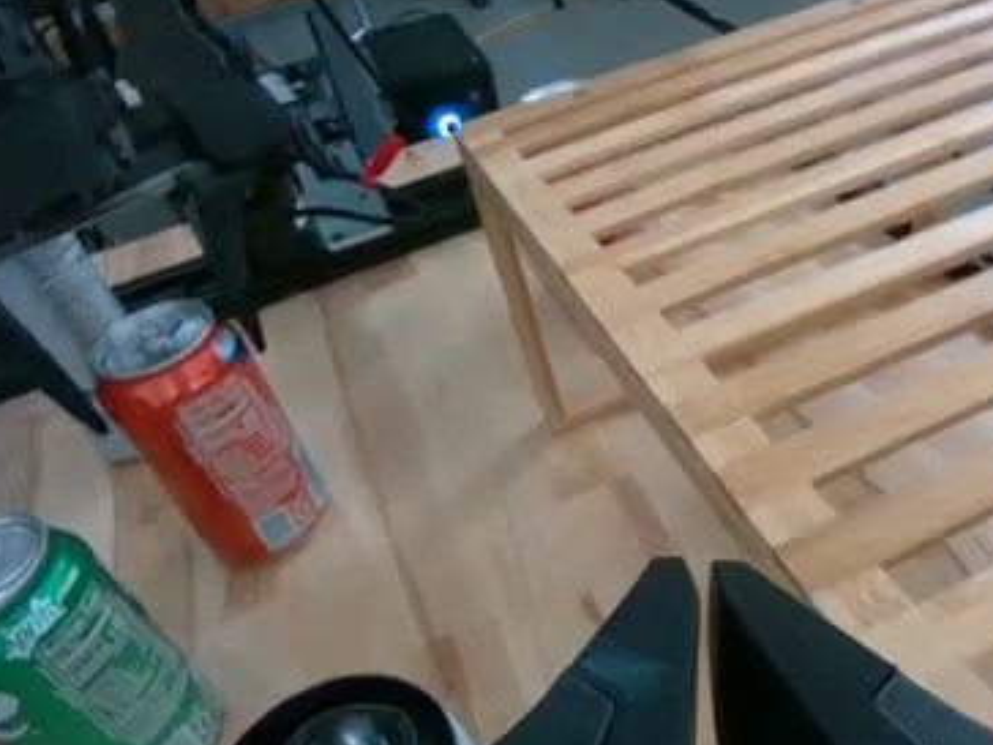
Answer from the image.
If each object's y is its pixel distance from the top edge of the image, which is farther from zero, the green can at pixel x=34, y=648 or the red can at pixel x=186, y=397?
the green can
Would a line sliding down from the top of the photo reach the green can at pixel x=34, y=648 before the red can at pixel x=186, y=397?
no
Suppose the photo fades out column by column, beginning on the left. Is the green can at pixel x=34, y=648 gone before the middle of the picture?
yes
